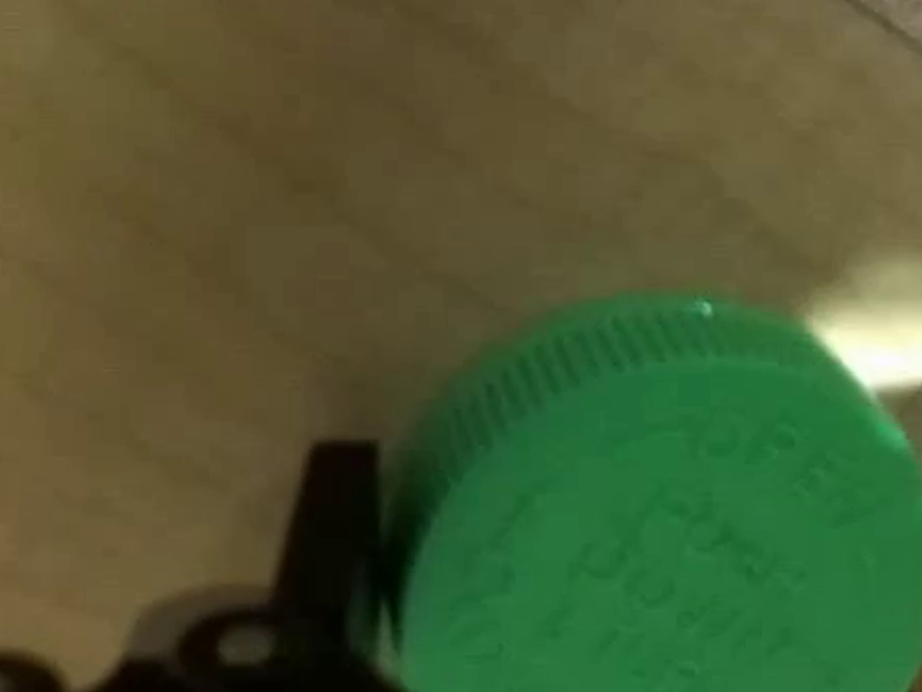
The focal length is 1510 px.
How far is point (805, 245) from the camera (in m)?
0.162
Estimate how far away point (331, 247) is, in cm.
15.3
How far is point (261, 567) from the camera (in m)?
0.167
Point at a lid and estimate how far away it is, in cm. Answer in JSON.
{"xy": [676, 569], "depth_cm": 14.6}
